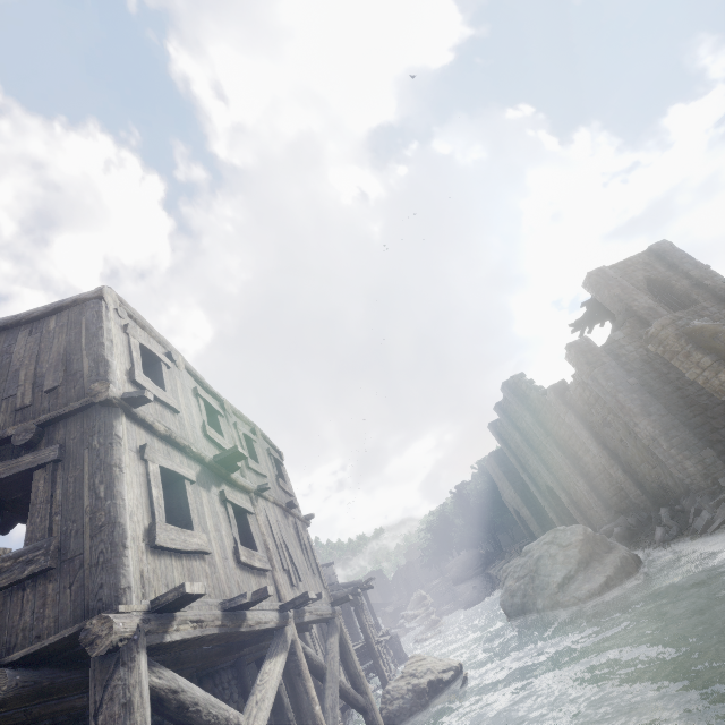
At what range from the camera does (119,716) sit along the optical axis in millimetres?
2992

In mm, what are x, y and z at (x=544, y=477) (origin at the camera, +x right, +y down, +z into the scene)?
(16536, 10457, 32969)

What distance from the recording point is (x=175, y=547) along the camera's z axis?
4688 mm

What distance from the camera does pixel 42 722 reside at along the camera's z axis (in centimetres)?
439

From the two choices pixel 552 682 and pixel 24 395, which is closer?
pixel 24 395

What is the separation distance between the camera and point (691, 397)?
1859cm

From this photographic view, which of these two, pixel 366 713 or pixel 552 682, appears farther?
pixel 552 682

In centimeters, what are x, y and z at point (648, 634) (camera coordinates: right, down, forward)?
(902, 860, 1144)

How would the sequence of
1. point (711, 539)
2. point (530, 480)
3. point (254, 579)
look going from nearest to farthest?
1. point (254, 579)
2. point (711, 539)
3. point (530, 480)

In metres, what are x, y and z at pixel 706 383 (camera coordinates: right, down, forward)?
(14.06, 0.86, 14.83)

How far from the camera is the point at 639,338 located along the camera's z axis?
20828 mm

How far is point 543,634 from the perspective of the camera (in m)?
17.0

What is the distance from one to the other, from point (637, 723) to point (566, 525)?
95.0 ft

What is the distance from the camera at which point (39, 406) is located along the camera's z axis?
5113 millimetres

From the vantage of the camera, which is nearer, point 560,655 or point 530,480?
point 560,655

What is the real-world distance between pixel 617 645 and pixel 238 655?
1209cm

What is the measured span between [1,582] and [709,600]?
17.0m

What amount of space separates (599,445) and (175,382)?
24389mm

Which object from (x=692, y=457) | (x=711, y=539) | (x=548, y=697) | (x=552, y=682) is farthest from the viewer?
(x=692, y=457)

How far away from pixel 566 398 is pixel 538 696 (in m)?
17.5

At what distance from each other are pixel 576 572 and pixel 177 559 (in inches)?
721

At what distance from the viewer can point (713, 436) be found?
17.5 m

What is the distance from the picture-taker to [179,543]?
4.82m
